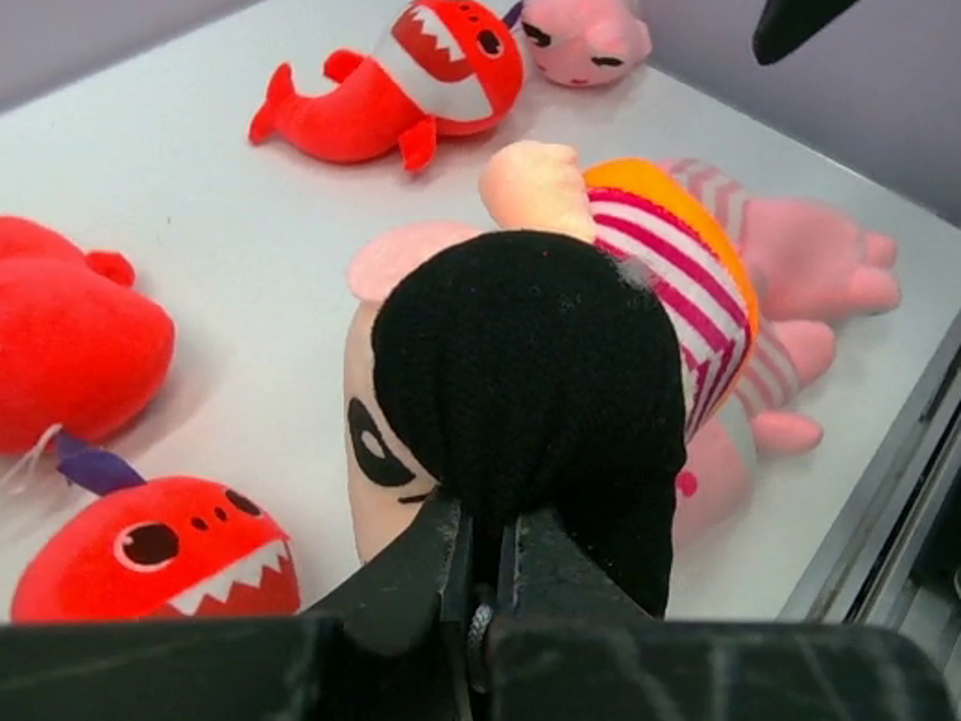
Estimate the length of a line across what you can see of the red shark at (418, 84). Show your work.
Actual span ≈ 19.4 cm
Edges: (294, 145), (513, 38)
Span in pixels = √((513 - 294)² + (145 - 38)²) = 244 px
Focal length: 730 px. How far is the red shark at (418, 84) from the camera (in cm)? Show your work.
Distance = focal length · actual span / span in pixels = 730 · 19.4 / 244 = 58.0 cm
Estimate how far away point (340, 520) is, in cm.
42.1
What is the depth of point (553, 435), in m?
0.121
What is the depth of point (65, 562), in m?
0.292
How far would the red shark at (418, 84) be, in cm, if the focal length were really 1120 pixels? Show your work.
Distance = focal length · actual span / span in pixels = 1120 · 19.4 / 244 = 89.0 cm
